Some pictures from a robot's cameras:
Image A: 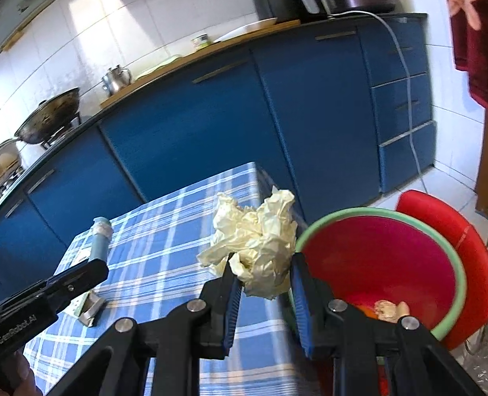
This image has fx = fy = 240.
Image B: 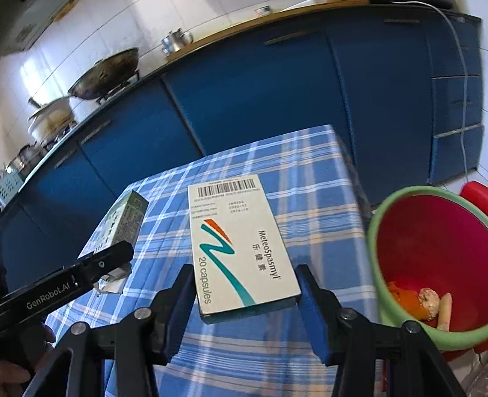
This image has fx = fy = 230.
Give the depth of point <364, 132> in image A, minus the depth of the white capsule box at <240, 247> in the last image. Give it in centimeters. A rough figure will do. 68 cm
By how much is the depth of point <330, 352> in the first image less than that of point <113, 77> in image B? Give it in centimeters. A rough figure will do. 61 cm
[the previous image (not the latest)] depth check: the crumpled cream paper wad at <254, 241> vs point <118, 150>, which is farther point <118, 150>
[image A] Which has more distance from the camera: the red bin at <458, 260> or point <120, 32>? point <120, 32>
